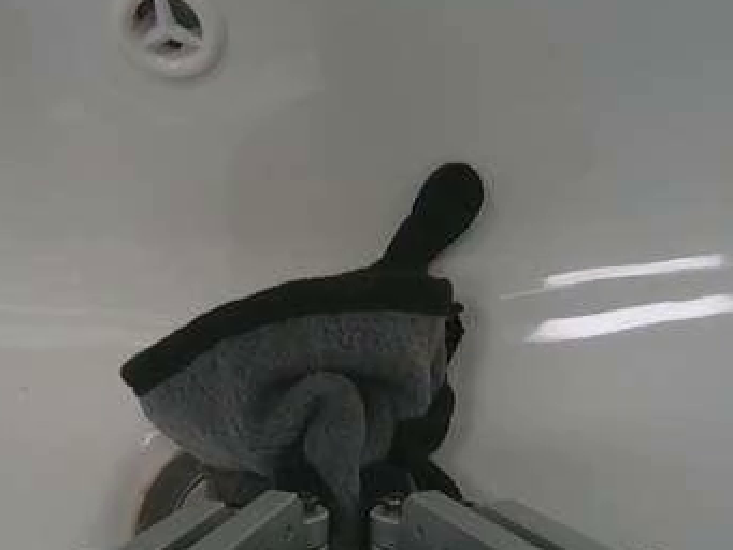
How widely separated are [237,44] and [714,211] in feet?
0.426

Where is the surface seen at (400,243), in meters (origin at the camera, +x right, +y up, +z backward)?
(0.009, 0.009, -0.240)

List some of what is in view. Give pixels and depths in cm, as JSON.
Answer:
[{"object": "dark grey towel", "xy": [295, 372], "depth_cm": 18.3}]

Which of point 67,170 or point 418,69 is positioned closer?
point 418,69

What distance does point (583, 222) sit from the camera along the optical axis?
0.232 metres

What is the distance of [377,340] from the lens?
18.6cm

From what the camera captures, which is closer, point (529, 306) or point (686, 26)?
point (686, 26)

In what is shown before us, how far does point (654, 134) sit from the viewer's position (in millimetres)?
212

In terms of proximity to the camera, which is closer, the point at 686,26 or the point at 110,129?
the point at 686,26

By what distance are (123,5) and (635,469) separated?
0.586 ft

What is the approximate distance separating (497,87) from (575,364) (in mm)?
82

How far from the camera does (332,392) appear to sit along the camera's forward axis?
0.181 m

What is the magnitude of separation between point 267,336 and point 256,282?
7.4 centimetres

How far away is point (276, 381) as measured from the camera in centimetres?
18.2

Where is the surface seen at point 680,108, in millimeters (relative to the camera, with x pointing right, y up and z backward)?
(74, 40, -205)

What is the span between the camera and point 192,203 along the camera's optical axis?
9.48 inches

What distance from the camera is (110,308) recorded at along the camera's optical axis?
0.849 feet

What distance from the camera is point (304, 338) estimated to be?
0.600 ft
